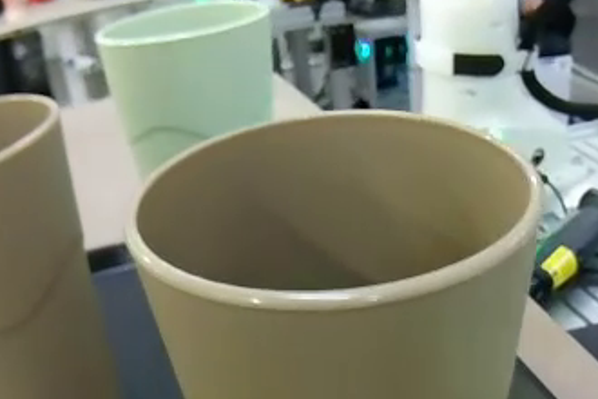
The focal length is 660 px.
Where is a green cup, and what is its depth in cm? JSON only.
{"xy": [187, 66], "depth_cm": 27.8}
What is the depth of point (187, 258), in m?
0.156
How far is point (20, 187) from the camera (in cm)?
17.6
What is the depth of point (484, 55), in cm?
66.3
